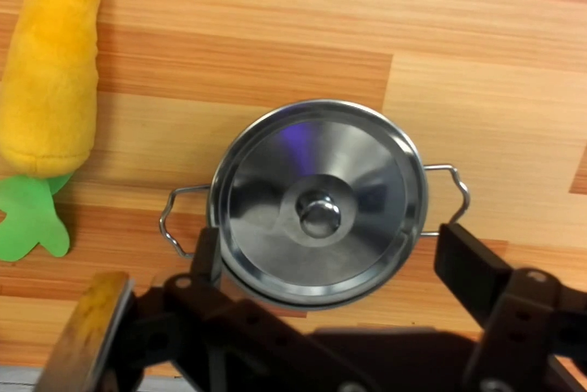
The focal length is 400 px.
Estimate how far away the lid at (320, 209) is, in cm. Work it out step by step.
Actual size ≈ 10.2 cm
Edge pixels: (292, 103), (345, 304)
Size in pixels = √((345 − 292)² + (304 − 103)²) = 208 px
Distance = focal length × actual size / size in pixels = 400 × 10.2 / 208 = 19.6 cm
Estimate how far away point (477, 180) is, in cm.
22.5
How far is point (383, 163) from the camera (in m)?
0.183
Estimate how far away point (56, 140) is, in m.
0.170
